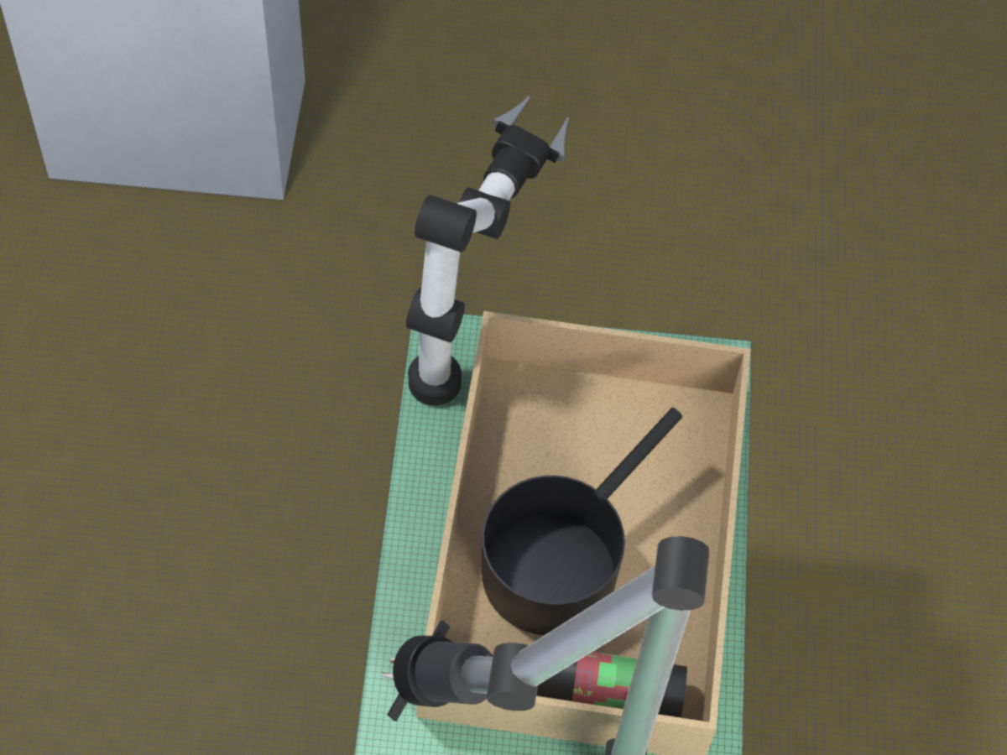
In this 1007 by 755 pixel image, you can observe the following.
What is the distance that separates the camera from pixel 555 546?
9.039 feet

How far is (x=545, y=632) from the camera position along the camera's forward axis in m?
2.675

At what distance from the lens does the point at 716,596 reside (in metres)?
2.682

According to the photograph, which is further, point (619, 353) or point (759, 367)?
point (759, 367)

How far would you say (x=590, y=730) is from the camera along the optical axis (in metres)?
2.566

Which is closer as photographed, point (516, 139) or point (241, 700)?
point (516, 139)

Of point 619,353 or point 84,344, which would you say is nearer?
point 619,353

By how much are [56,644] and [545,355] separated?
1189 mm

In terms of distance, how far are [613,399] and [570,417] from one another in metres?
0.075

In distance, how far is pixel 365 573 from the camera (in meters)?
3.582

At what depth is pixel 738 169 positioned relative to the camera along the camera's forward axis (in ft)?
13.482

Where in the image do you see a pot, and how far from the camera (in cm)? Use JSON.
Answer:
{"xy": [557, 543], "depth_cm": 275.8}

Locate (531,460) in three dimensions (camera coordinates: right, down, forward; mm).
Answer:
(42, 123, 2832)

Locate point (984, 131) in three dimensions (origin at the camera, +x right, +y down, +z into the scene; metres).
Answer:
(1.064, -0.544, 4.189)

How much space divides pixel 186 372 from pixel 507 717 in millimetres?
1458

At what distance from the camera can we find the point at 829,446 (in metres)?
3.761

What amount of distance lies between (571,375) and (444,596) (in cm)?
42.3

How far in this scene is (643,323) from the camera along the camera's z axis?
3.895 meters
